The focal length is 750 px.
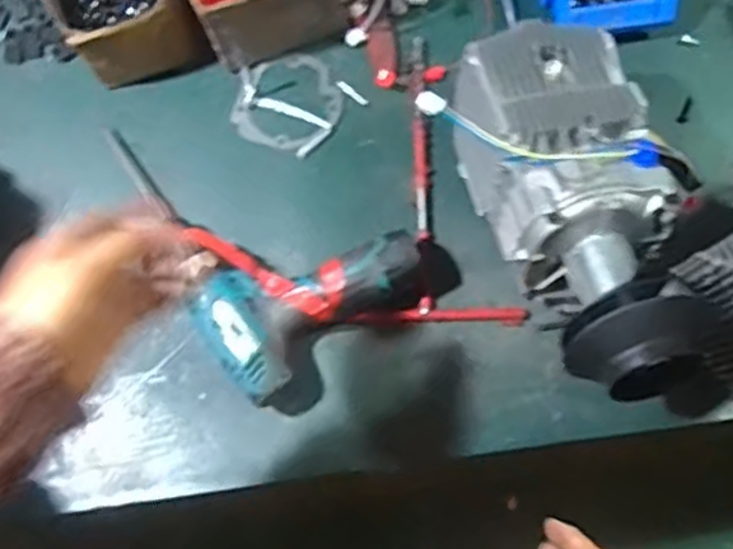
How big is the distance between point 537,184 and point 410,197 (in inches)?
7.17

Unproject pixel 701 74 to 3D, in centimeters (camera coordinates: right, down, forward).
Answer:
(33.0, -19.6, 73.2)

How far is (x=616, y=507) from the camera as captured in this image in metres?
1.573

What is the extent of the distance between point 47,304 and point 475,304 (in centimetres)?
39.2

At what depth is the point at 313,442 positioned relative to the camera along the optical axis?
2.186 ft

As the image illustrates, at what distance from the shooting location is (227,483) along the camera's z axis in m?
0.662

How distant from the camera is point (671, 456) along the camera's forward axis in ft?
5.142

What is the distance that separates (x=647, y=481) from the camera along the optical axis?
1567 mm

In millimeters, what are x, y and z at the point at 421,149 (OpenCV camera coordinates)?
(54, -119, 721)

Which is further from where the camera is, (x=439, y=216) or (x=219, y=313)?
(x=439, y=216)

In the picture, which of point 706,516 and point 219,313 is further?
point 706,516

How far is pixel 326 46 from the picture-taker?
2.466 ft

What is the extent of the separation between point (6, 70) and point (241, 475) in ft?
1.520

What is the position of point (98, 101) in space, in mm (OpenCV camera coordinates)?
(-257, -167, 745)

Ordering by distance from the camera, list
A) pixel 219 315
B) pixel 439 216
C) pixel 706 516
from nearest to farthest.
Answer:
pixel 219 315, pixel 439 216, pixel 706 516

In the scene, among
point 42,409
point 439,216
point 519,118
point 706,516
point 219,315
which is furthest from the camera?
point 706,516

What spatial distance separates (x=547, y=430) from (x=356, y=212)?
0.877 ft

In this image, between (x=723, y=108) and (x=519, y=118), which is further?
(x=723, y=108)

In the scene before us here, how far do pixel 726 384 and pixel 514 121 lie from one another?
283 mm

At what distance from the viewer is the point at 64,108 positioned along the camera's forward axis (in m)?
0.748

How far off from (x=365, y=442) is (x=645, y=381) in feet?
0.823

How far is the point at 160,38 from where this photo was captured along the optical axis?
69.6cm

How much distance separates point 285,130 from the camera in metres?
0.734
